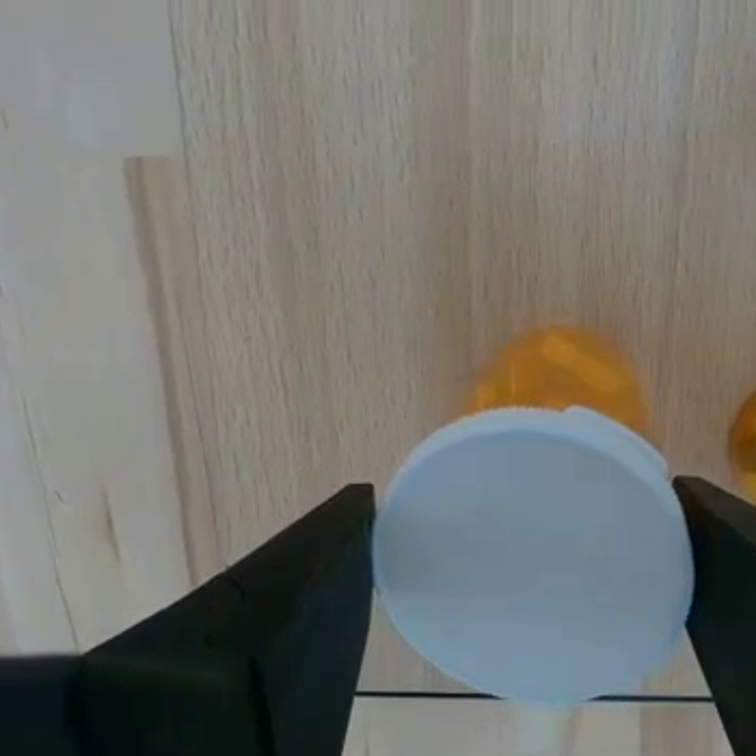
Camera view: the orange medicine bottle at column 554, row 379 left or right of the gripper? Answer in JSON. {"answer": "right"}
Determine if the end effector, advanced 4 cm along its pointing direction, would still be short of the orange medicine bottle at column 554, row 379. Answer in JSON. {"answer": true}
